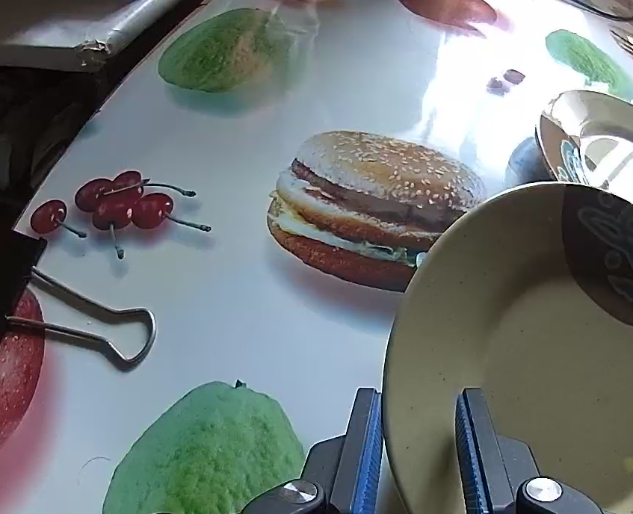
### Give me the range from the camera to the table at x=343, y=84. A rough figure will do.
24 centimetres

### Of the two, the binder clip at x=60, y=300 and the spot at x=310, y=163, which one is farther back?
The spot at x=310, y=163

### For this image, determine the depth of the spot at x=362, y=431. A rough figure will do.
10 centimetres

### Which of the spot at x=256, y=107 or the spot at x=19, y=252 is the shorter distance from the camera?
The spot at x=19, y=252

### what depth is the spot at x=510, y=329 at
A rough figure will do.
13 centimetres

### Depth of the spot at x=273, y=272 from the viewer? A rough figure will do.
17 centimetres

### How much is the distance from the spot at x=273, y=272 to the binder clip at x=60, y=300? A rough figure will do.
9 centimetres

